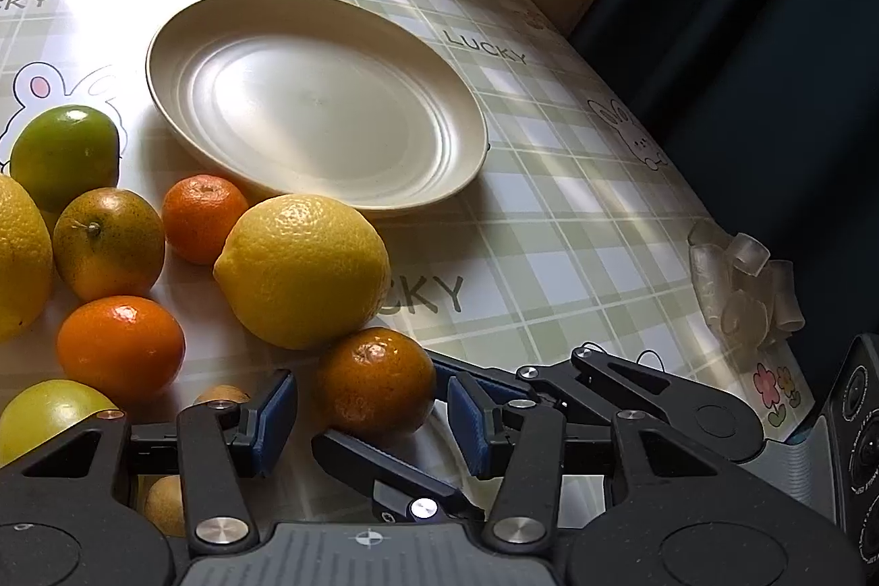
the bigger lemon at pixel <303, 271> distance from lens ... 16.0cm.
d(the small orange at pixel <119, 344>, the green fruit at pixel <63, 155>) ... 7.8cm.
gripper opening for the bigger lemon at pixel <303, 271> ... 5.7cm.
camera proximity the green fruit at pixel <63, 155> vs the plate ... The green fruit.
